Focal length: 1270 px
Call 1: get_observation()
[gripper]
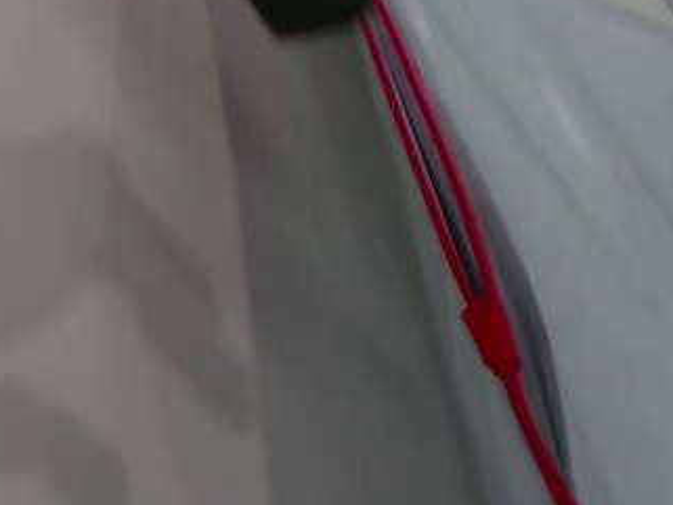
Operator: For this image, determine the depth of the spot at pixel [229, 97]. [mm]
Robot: 318
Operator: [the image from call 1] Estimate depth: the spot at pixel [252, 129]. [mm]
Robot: 318
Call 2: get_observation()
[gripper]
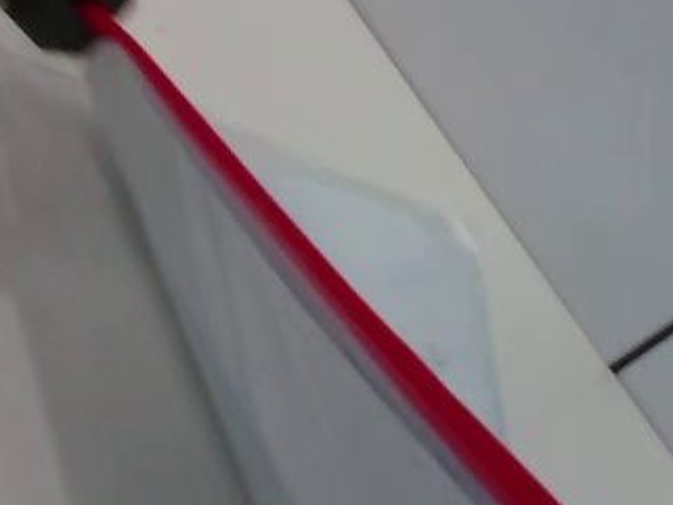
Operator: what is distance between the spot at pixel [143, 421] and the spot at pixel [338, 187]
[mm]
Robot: 130
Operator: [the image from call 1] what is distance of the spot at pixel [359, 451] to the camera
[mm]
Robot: 290
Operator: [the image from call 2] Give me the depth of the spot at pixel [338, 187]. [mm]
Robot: 439
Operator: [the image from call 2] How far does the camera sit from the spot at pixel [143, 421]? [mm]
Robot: 341
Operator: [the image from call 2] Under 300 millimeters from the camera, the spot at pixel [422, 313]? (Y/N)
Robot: N
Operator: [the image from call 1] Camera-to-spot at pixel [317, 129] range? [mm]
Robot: 329
